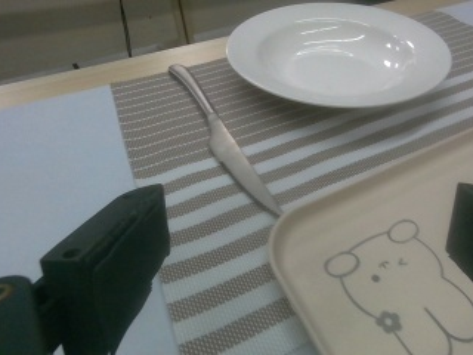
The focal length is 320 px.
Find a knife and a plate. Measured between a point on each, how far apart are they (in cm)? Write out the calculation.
Knife: pixel (232, 156), depth ≈ 24.6 cm
Plate: pixel (340, 51), depth ≈ 35.6 cm
Gap in the image plane ≈ 16.2 cm
Depth gap = 35.6 - 24.6 = 11.0 cm
Total distance = √(gap in the image plane² + depth gap²) = √(16.2² + 11.0²) = 19.6 cm
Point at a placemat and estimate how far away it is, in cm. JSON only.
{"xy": [207, 244], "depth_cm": 19.7}
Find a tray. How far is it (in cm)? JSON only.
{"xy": [407, 215], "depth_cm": 20.9}
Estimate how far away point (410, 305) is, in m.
0.17
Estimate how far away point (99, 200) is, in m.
0.22
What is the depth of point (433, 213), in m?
0.21
